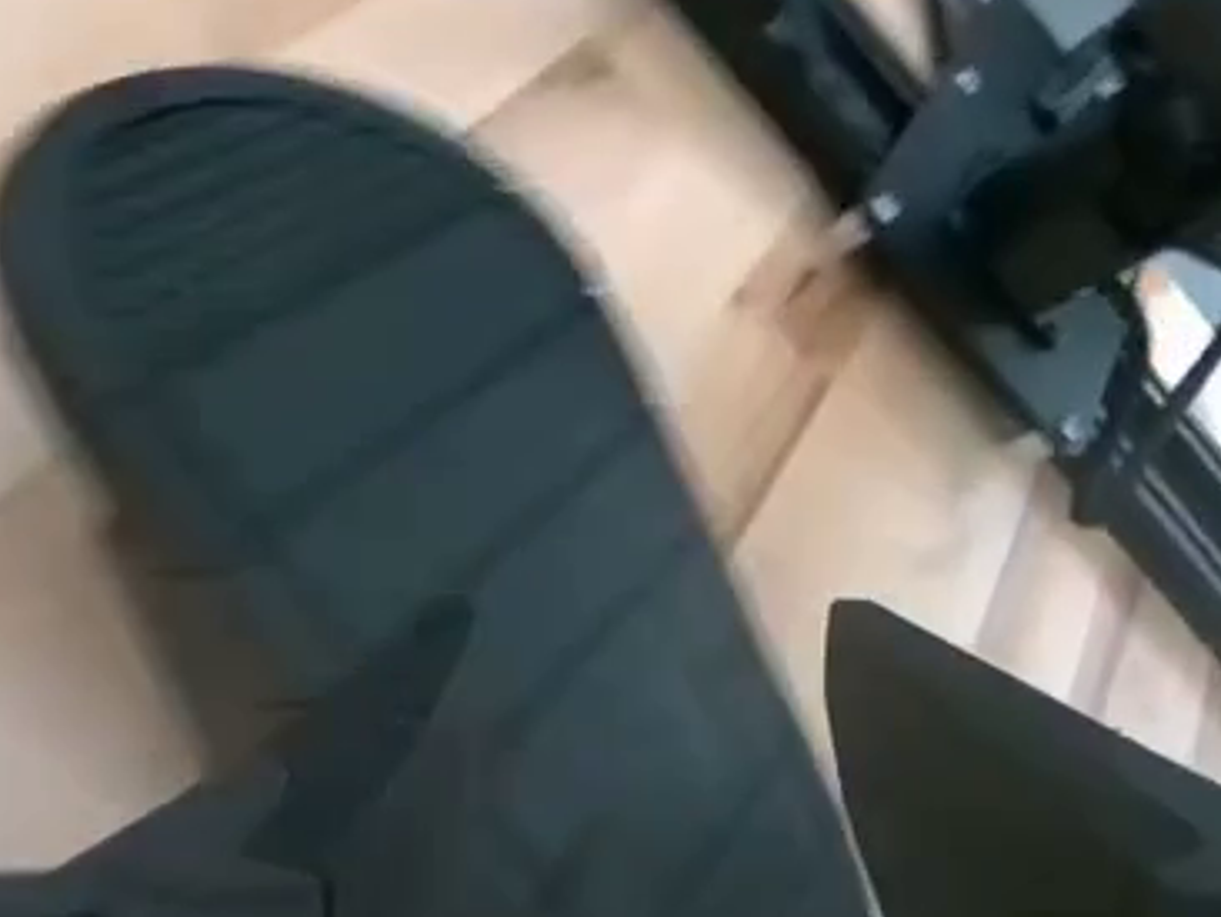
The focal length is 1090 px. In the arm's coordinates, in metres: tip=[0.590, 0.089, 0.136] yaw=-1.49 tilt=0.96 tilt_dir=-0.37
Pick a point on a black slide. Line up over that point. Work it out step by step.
Black slide: at (325, 355)
Spot straight below the gripper: (248, 806)
Error right in the image ~ -0.023 m, after correcting for the viewing angle (in raw pixels, the point is right of the landing spot)
Error up in the image ~ 0.051 m
Image right, in the arm's axes = (cos(yaw), sin(yaw)) = (cos(-1.49), sin(-1.49)) = (0.081, -0.997)
Image up, in the arm's axes = (-sin(yaw), cos(yaw)) = (0.997, 0.081)
Move = error right * image right + error up * image up = -0.023 * (0.081, -0.997) + 0.051 * (0.997, 0.081) = (0.049, 0.027) m
Target = tip + move = (0.590, 0.089) + (0.049, 0.027) = (0.639, 0.116) m
Length of the move = sqrt(0.049**2 + 0.027**2) = 0.056 m
Lined up before moving (within 0.02 m)? 0.056 >= 0.02, so no
